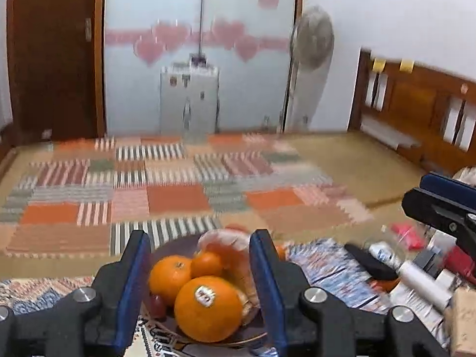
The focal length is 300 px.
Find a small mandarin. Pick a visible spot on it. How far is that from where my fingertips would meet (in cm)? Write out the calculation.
Where the fingertips would meet: at (201, 240), depth ≈ 13.1 cm
Small mandarin: at (207, 263), depth ≈ 30.0 cm
Forward = object depth - fingertip depth = 30.0 - 13.1 = 16.9 cm
Right of the fingertips ≈ 0.6 cm
Down from the fingertips ≈ 7.1 cm
Straight-line distance = √(forward² + right² + down²) = √(16.9² + 0.6² + 7.1²) = 18.3 cm
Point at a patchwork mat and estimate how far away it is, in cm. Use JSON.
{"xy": [162, 198], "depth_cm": 92.9}
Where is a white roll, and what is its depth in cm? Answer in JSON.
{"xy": [423, 284], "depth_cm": 50.3}
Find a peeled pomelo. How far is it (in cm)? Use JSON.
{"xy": [230, 243], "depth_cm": 30.9}
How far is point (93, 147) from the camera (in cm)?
129.0
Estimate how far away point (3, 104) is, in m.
2.37
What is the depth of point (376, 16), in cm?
140.4
